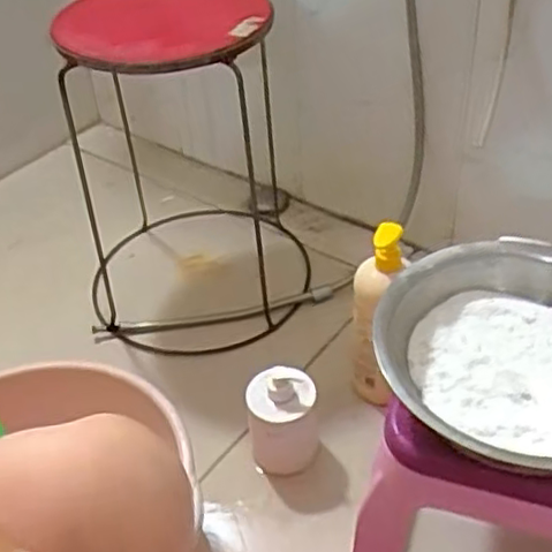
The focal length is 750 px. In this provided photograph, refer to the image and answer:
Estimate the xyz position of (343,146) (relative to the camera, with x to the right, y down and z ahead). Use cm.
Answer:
(12.1, -22.9, 131.2)

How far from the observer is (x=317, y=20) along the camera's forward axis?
1.111 meters

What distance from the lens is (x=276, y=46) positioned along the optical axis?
1150 millimetres

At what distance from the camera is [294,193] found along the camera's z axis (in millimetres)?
1370

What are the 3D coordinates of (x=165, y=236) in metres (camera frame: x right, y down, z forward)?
(-0.190, -0.068, 1.290)

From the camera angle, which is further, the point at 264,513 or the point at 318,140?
the point at 318,140

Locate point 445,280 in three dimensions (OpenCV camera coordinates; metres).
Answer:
(0.166, 0.004, 0.727)

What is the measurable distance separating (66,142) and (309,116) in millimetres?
468

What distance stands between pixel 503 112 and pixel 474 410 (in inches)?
18.53

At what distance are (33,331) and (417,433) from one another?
735 mm

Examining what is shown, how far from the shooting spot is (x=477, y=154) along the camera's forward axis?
1.023 metres

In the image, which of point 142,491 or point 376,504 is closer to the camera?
point 142,491

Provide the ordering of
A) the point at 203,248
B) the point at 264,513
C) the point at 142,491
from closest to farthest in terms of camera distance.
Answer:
the point at 142,491
the point at 264,513
the point at 203,248

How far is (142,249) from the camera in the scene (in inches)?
49.13

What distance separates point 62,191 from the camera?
1.362 m

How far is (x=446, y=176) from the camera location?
1068 mm

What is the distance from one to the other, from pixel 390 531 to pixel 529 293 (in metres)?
0.260

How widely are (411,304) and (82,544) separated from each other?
430 millimetres

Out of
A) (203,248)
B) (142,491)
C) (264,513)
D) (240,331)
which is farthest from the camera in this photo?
(203,248)

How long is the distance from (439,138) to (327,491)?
52.0 cm

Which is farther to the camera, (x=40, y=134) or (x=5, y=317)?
(x=40, y=134)

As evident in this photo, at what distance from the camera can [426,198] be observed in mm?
1109

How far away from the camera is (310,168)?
4.384 ft
